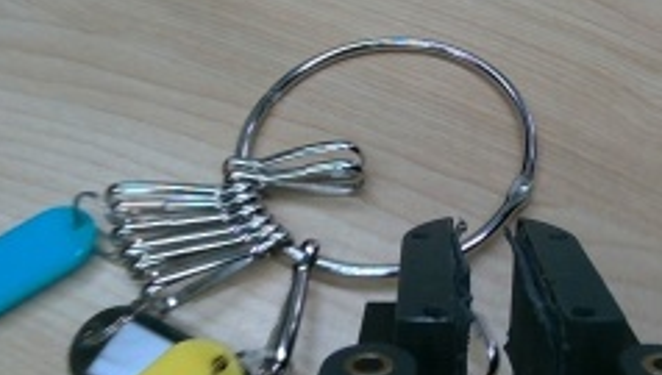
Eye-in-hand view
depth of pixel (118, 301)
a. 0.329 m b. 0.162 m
b
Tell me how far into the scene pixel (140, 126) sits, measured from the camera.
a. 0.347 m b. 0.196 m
b
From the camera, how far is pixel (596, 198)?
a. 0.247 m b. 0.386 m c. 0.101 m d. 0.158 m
d
